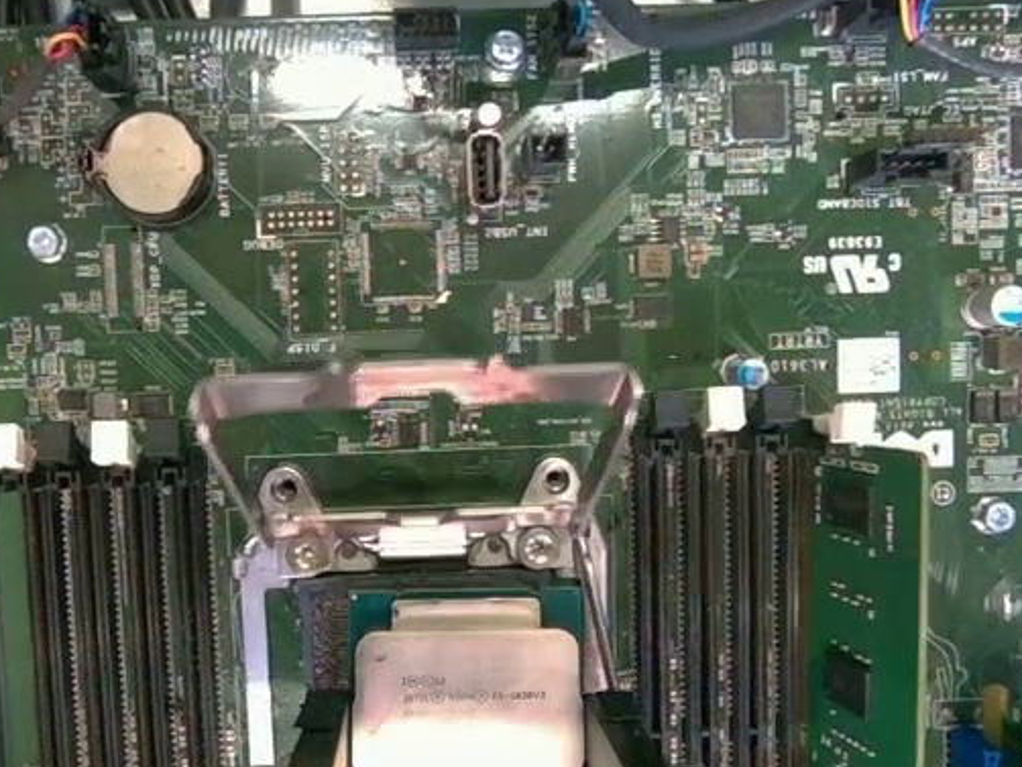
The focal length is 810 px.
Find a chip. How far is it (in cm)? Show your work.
Location: (758, 119)
Edges: (731, 110), (788, 110)
Span in the image = 788 - 731 = 57 px
Physical span ~ 1.2 cm
Distance from the camera = focal length * physical span / span in the image = 810 * 1.2 / 57 = 17.1 cm
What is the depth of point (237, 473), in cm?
16.6
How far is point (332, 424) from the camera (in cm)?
16.6
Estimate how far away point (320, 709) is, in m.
0.144
